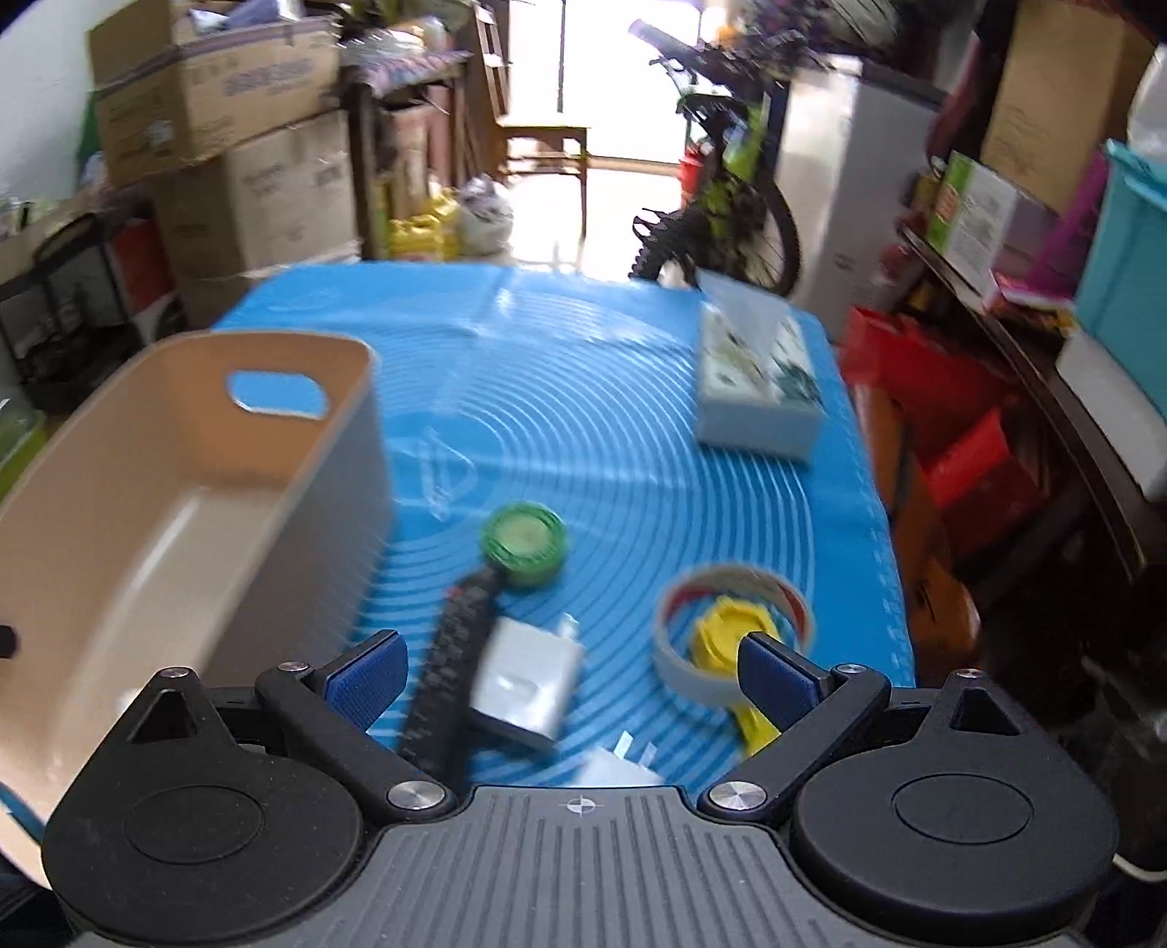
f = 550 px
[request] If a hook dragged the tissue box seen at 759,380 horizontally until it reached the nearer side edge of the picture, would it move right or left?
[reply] right
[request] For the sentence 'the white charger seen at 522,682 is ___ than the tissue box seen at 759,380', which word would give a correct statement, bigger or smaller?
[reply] smaller
